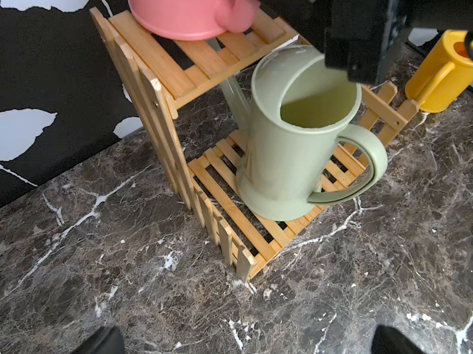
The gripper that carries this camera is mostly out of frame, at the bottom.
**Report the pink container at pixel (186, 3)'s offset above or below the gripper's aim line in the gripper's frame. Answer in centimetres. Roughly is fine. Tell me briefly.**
It's 11 centimetres up.

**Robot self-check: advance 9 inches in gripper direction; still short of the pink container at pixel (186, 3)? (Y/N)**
N

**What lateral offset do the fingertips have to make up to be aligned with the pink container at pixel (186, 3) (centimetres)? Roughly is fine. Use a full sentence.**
Compared with the fingertips, the pink container at pixel (186, 3) sits off to the side by 4 centimetres to the left.

